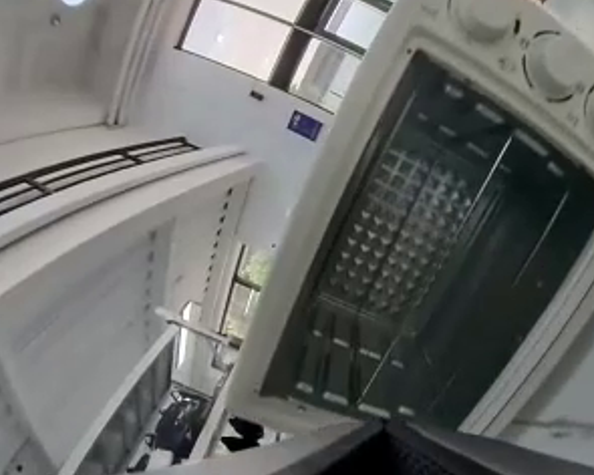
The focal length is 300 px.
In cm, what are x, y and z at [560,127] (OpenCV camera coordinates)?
(18.9, -9.2, 16.9)

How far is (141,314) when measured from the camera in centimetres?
363.1

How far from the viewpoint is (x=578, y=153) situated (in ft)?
0.56

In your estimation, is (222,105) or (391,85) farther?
(222,105)

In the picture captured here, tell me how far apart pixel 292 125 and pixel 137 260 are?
2627 mm

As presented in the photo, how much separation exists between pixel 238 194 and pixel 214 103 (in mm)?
1368

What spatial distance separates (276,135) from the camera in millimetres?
4424

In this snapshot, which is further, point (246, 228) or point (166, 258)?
point (246, 228)

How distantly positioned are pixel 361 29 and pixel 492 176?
459.6 centimetres

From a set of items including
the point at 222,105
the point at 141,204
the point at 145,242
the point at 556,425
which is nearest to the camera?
the point at 556,425

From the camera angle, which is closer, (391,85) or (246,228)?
(391,85)

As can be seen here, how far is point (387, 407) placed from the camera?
0.921 feet

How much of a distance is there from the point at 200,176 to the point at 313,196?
3469 millimetres

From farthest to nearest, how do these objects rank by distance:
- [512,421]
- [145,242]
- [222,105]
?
[222,105]
[145,242]
[512,421]

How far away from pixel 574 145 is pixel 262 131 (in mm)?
4573

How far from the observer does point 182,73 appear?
14.647ft

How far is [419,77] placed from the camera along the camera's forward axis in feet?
0.66

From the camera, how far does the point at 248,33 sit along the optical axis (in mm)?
4172

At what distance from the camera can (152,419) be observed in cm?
175.2

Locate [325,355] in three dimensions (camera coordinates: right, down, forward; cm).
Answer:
(2.3, 10.8, 26.9)

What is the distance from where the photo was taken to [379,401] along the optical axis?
0.28 metres

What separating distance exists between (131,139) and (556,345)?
5.01 metres

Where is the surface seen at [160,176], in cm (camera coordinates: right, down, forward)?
(-132.0, -59.2, 298.6)
